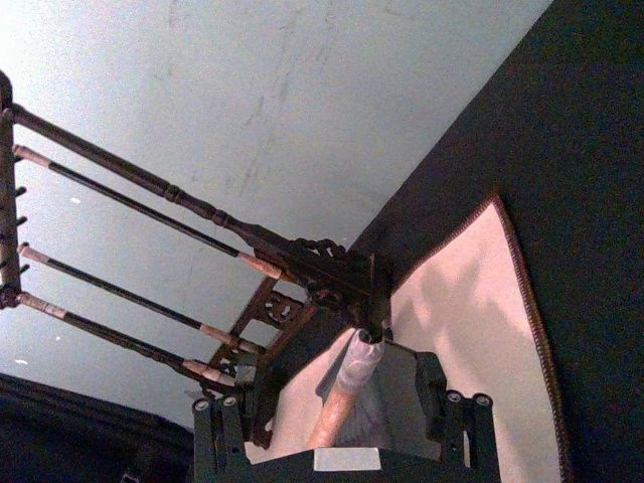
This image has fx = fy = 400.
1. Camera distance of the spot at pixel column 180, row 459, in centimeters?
about 100.9 cm
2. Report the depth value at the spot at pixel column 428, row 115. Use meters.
about 0.403 m
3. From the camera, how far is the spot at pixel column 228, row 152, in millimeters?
about 466 mm
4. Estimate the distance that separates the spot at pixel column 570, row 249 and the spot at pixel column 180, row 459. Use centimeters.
about 109.6 cm
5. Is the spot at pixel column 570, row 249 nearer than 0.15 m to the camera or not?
no
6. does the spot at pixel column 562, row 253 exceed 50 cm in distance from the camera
no
